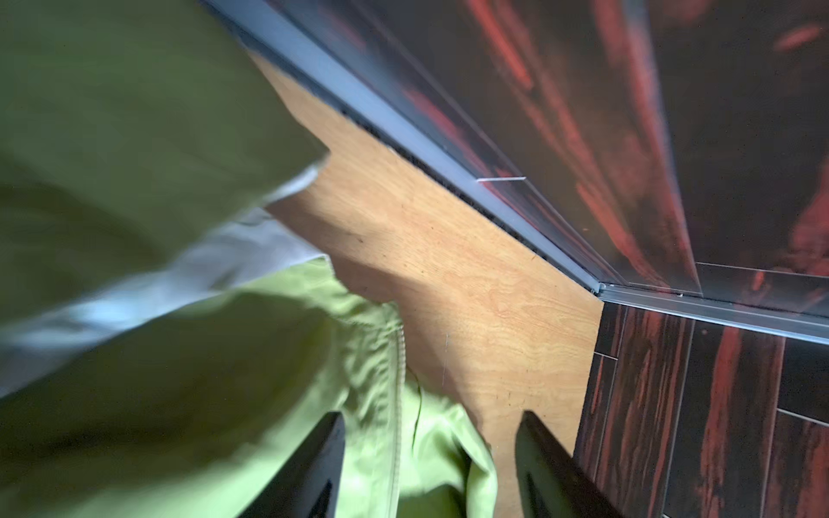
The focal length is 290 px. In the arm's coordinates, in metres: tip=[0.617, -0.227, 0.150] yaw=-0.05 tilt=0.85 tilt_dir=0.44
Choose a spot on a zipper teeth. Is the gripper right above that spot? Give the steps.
Zipper teeth: pixel (398, 389)
Where the gripper would land: (283, 336)
Offset right in the image ≈ 0.039 m
Offset up in the image ≈ -0.023 m
Image right, in the arm's axes = (cos(yaw), sin(yaw)) = (cos(-0.05), sin(-0.05)) = (0.999, -0.050)
Image up, in the arm's axes = (-sin(yaw), cos(yaw)) = (0.050, 0.999)
Move = offset right × image right + offset up × image up = 0.039 × (0.999, -0.050) + (-0.023) × (0.050, 0.999) = (0.038, -0.025) m
Target = tip + move = (0.617, -0.227) + (0.038, -0.025) = (0.655, -0.252) m
Distance to move = √(0.038² + (-0.025)²) = 0.045 m
Lined up (within 0.02 m)? 0.045 ≥ 0.02, so no
